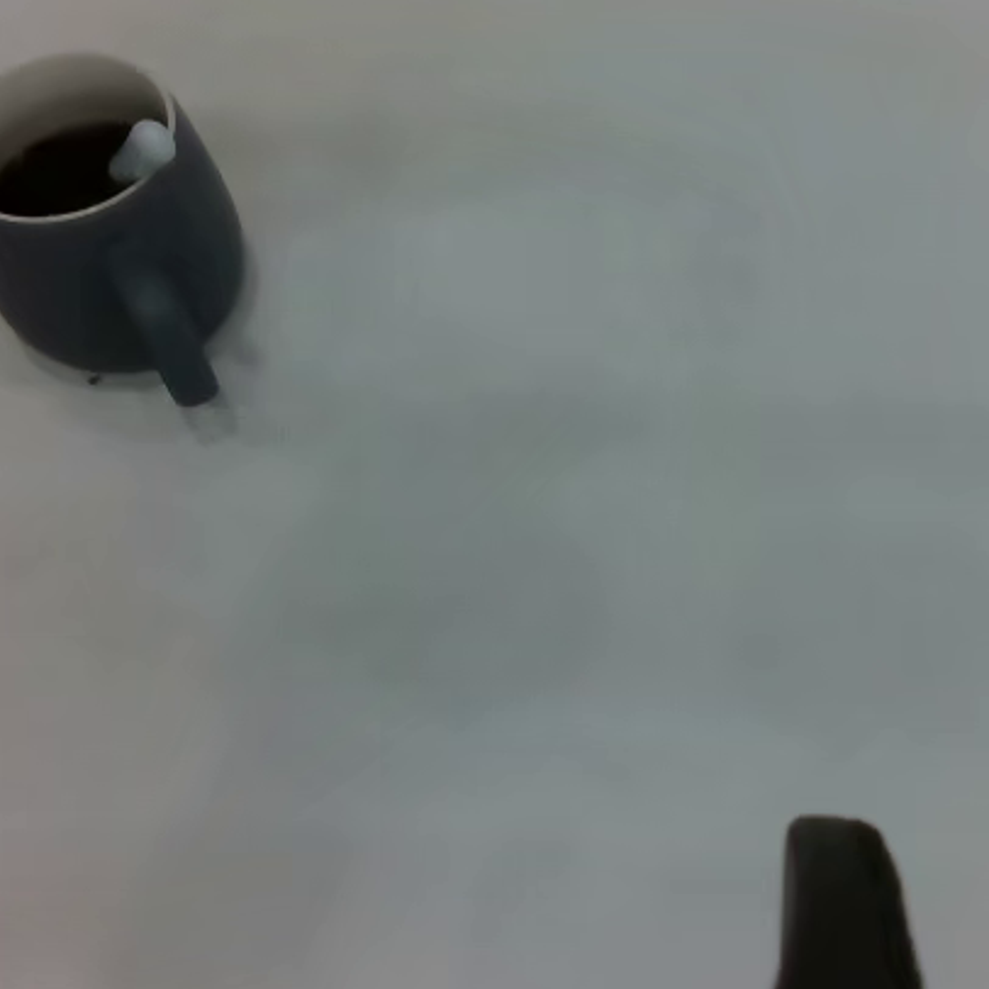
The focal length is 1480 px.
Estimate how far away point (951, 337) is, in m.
0.570
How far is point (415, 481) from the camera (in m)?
0.536
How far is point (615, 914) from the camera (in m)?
0.460
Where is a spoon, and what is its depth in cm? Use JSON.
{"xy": [142, 154], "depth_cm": 50.8}
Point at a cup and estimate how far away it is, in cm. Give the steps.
Pixel: (91, 225)
Edges: (19, 66), (189, 406)
Apparent span = sqrt((189 - 19)^2 + (406 - 66)^2) = 380 px
Real span: about 13.5 cm
Distance from the camera = focal length * real span / apparent span = 1480 * 13.5 / 380 = 52.6 cm
